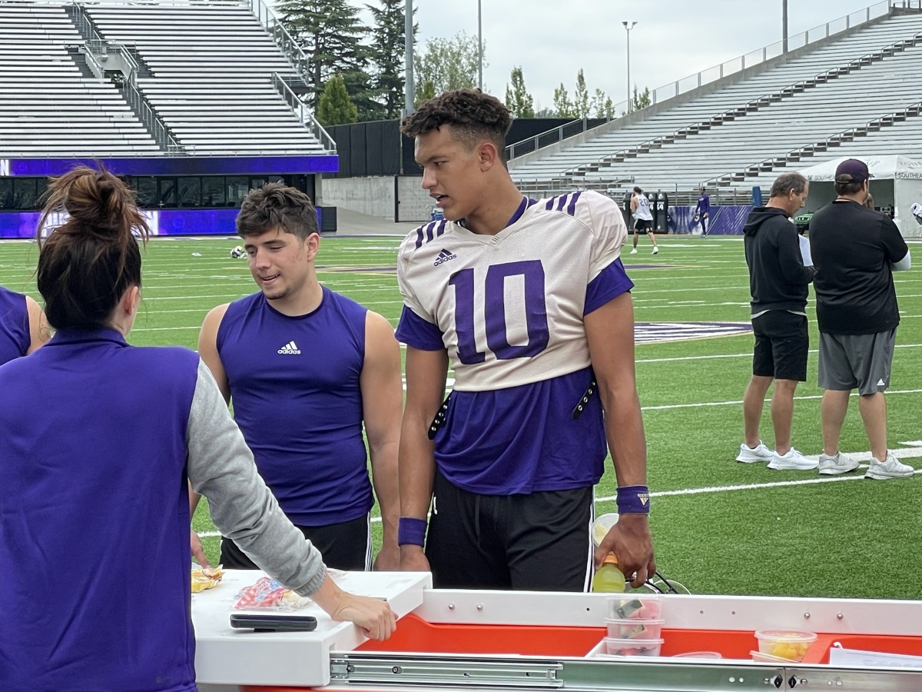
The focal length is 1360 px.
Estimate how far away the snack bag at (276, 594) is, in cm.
287.7
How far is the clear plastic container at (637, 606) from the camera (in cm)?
296.3
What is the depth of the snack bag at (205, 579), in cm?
314.4
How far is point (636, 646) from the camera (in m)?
2.918
